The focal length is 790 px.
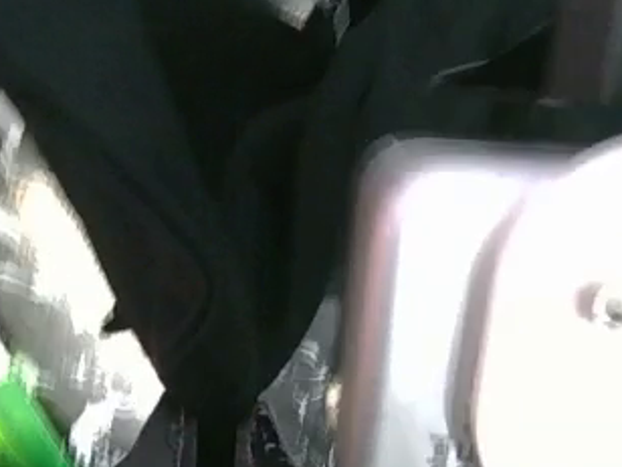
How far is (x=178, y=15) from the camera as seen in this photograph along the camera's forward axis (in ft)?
1.047

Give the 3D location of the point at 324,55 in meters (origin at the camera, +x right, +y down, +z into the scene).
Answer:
(0.005, -0.072, 0.334)

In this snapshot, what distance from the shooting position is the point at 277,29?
1.079 feet

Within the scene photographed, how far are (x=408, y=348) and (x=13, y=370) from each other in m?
0.276

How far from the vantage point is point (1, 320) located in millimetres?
328

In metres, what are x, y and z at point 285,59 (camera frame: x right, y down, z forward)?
(-0.011, -0.070, 0.330)

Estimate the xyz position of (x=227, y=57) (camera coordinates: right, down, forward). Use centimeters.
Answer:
(-3.5, -7.1, 32.5)

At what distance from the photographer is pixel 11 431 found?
1.076 feet

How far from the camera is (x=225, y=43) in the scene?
1.065 ft

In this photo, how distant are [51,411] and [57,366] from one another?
0.072 ft

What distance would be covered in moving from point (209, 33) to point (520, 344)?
0.261m

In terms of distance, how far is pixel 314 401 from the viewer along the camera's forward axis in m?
0.369

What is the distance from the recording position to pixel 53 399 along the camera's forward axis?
0.341 m

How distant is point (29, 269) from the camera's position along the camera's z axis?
12.87 inches

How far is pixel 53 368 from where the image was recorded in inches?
13.32
